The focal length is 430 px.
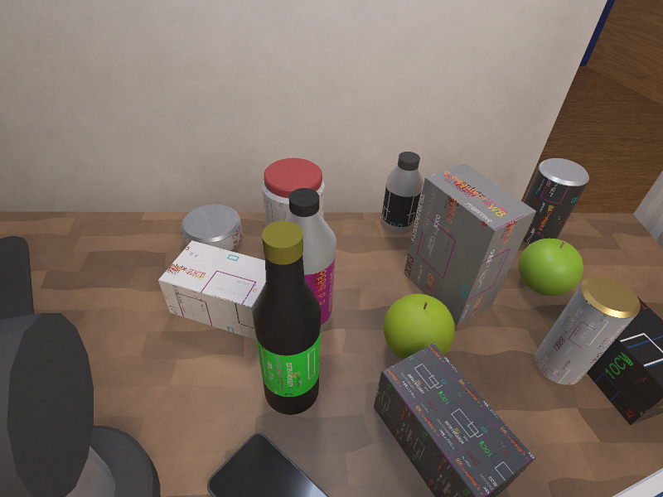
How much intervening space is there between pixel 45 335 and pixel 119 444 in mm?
195

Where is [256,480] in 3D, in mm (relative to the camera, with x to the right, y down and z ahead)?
(-70, 216, 397)

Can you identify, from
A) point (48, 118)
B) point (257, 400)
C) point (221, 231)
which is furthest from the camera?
point (48, 118)

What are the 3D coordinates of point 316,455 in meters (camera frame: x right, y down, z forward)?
(-0.014, 0.206, 0.423)

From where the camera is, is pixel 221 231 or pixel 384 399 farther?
pixel 221 231

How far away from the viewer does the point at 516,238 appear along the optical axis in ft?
1.548

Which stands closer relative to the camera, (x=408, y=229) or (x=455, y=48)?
(x=408, y=229)

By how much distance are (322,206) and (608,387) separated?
410mm

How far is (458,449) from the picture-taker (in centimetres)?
35.8

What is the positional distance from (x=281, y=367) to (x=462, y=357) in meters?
0.237

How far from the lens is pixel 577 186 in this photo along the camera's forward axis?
22.53 inches

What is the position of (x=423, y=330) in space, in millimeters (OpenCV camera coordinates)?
(97, 87, 454)

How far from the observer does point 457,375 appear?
0.407m

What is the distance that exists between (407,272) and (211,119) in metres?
0.595

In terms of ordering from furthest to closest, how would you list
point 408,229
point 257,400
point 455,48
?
point 455,48 → point 408,229 → point 257,400

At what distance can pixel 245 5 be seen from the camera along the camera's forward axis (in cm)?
78.5

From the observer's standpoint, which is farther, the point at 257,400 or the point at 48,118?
the point at 48,118

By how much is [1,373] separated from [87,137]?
89.8 centimetres

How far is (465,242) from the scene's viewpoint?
0.472m

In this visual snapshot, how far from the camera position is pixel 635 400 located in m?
0.443

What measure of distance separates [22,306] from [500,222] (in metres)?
0.572

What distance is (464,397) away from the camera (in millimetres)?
392

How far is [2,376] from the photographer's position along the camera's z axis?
0.206 metres
